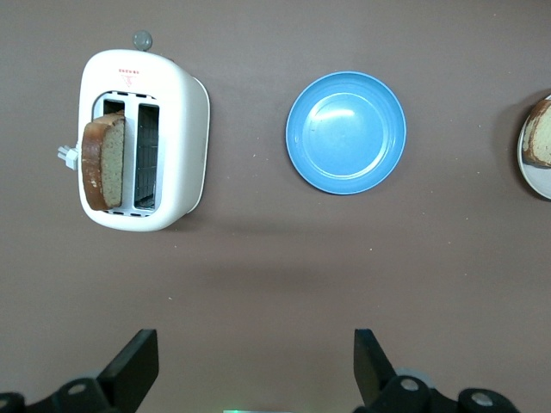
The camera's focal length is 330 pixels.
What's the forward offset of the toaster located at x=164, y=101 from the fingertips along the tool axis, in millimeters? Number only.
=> 248
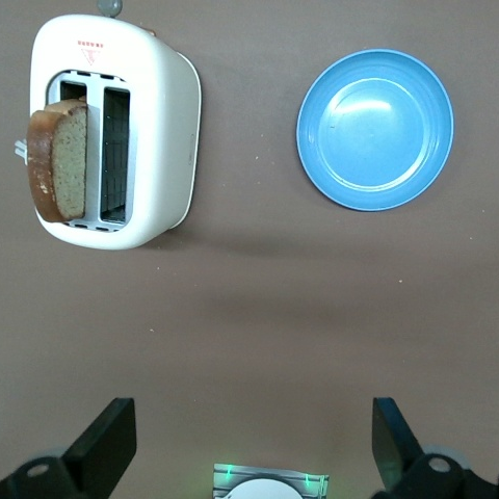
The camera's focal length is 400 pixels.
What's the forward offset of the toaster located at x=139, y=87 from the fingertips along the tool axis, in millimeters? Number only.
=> 228
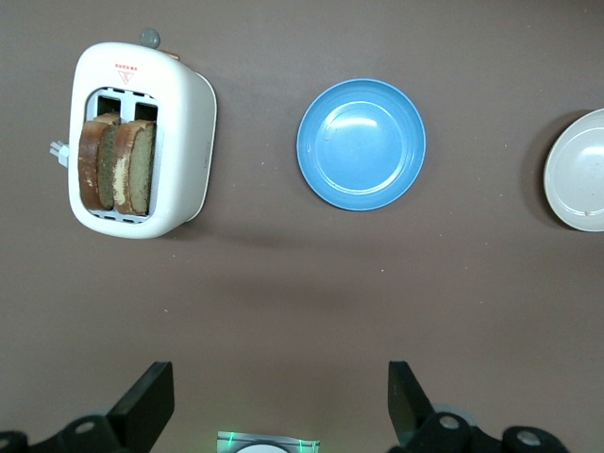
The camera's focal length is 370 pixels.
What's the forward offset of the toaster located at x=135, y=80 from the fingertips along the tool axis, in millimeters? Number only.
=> 254
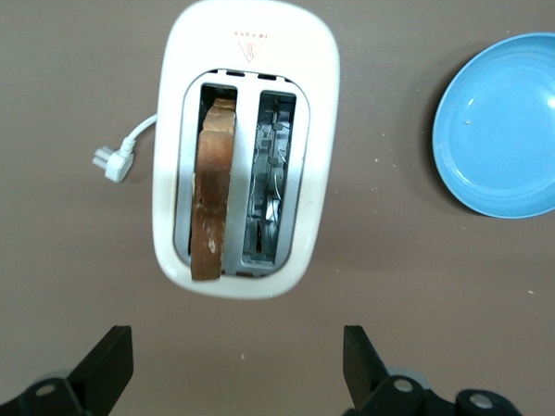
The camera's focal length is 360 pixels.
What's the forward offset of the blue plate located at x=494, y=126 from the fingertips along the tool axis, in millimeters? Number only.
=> 249
